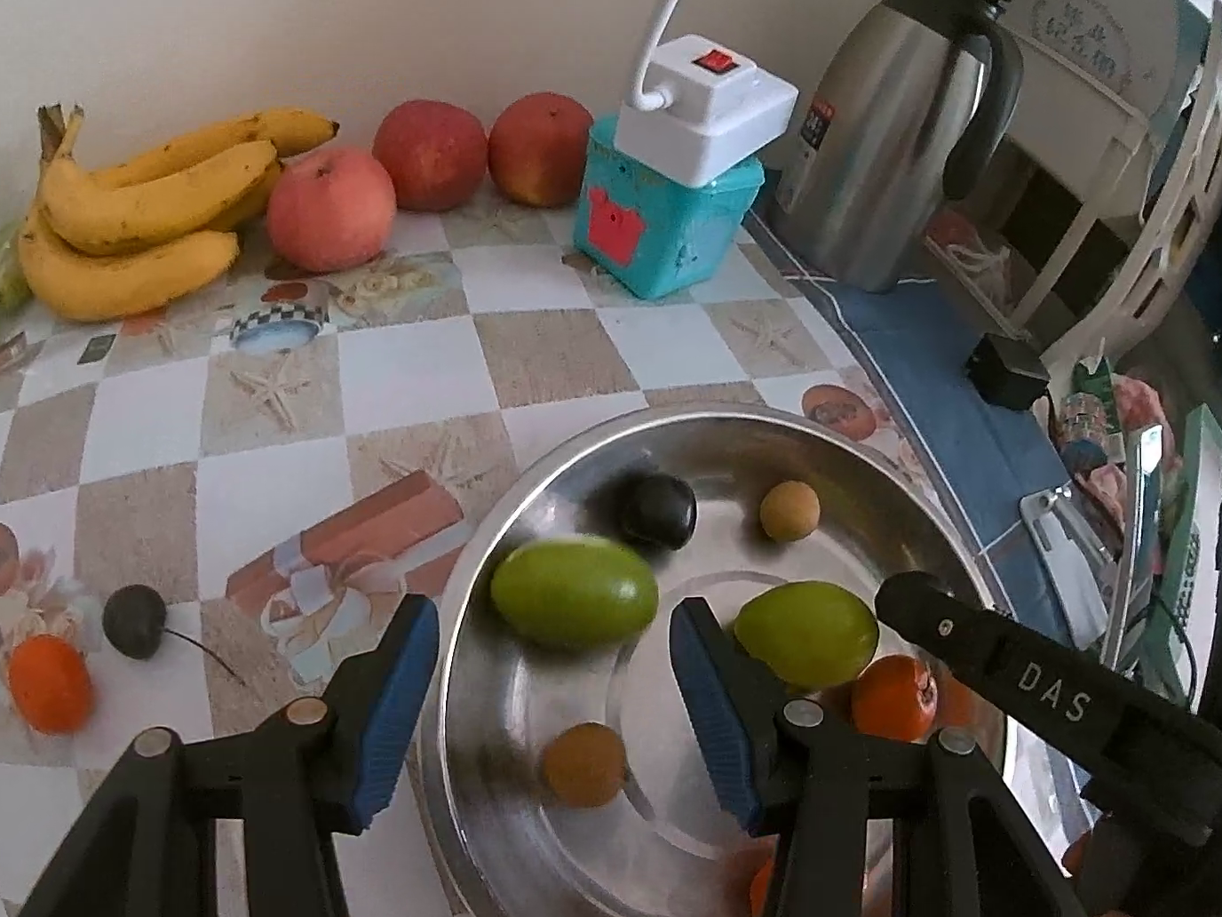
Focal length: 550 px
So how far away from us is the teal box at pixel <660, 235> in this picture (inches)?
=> The camera is 10.1 inches from the teal box at pixel <660, 235>.
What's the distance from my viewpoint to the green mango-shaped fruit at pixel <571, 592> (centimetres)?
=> Approximately 15.4 centimetres.
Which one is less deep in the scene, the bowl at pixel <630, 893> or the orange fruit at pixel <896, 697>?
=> The bowl is closer.
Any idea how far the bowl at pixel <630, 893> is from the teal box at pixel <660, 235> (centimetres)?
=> roughly 28.3 centimetres
